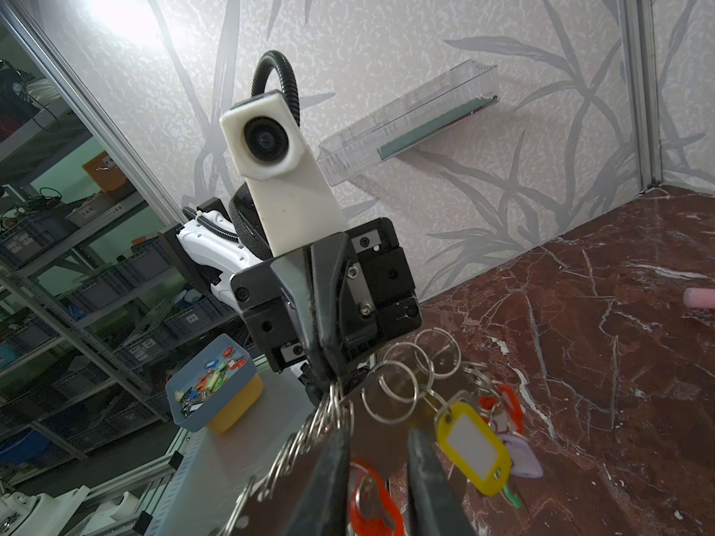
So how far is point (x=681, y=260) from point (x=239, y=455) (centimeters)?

approx. 87 cm

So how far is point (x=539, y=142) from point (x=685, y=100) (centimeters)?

approx. 25 cm

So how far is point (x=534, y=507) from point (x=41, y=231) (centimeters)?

approx. 274 cm

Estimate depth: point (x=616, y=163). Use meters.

approx. 0.67 m

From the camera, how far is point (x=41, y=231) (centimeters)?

approx. 198 cm

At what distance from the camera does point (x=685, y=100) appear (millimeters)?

approx. 540 mm

